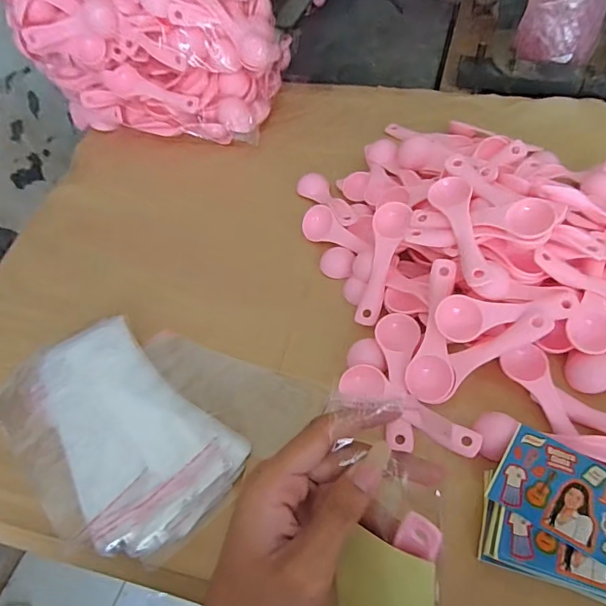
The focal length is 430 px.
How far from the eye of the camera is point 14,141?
41.28 inches

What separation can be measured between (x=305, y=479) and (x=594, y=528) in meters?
0.187

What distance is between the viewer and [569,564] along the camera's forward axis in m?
0.226

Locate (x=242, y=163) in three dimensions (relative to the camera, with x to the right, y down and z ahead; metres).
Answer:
(-0.065, -0.161, 0.541)

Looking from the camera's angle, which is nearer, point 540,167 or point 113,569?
point 113,569

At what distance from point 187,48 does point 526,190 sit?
40.5 centimetres

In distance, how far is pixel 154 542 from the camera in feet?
0.951

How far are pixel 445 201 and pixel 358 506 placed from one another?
25.7 centimetres

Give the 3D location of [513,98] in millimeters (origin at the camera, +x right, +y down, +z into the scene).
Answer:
(282, -266, 565)

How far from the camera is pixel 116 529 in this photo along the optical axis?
11.60 inches

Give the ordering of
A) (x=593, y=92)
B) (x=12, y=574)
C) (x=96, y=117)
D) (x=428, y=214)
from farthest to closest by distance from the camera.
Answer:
1. (x=12, y=574)
2. (x=96, y=117)
3. (x=593, y=92)
4. (x=428, y=214)

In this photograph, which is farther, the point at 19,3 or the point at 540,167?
the point at 19,3

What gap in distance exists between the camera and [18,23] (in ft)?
1.817

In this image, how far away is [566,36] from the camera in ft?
1.832

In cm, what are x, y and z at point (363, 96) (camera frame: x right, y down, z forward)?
(8.8, -27.4, 60.4)

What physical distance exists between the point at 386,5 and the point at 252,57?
41.0cm

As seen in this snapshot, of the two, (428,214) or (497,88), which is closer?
(428,214)

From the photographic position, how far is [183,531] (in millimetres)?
293

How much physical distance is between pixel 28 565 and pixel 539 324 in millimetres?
1389

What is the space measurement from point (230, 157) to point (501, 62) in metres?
0.376

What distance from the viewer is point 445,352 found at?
31.5cm

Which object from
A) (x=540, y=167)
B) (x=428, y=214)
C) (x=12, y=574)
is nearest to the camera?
(x=428, y=214)

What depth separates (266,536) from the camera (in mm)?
192
